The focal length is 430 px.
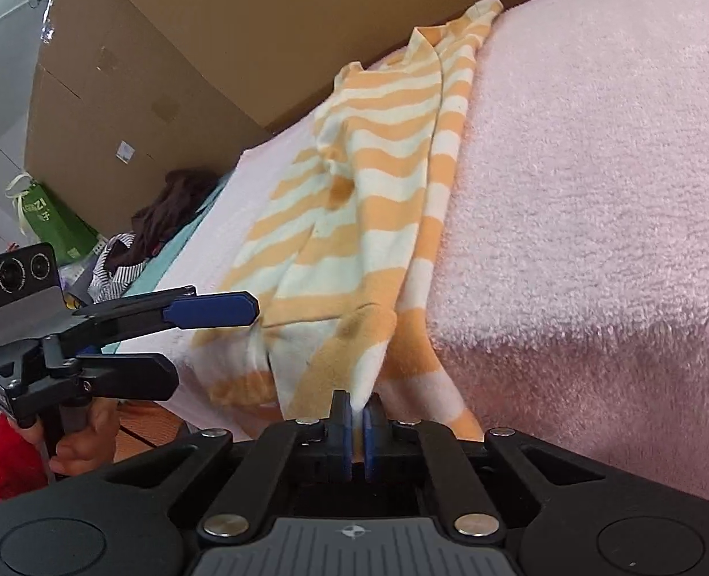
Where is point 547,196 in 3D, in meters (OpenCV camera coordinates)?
(0.075, -0.036, 0.152)

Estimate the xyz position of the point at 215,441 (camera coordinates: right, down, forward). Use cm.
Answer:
(-3.2, 3.5, 8.9)

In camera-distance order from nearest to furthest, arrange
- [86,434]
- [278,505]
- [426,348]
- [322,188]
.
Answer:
1. [278,505]
2. [426,348]
3. [86,434]
4. [322,188]

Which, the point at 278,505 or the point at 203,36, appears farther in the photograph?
the point at 203,36

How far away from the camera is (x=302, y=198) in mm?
322

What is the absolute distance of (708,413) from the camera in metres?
0.096

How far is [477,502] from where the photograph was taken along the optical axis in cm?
6.2

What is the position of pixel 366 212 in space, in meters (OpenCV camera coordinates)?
(0.006, -0.036, 0.202)

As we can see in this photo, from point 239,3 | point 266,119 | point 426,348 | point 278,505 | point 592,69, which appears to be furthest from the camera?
point 266,119

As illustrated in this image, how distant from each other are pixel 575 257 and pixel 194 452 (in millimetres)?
123

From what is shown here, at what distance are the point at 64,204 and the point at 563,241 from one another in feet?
5.179

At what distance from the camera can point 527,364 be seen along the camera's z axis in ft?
0.424

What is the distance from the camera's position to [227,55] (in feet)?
1.856

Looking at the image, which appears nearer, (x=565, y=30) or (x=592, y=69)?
(x=592, y=69)

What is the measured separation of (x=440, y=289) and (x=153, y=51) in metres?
0.746

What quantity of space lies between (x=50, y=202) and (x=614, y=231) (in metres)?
1.605

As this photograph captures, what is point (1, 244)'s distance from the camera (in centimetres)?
187.6

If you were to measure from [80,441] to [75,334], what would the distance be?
73 millimetres

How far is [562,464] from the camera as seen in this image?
0.240ft

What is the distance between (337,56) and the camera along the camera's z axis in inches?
20.81

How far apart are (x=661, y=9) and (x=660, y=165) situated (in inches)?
7.03

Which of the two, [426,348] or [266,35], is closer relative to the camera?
[426,348]

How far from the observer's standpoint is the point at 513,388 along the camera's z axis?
138 mm
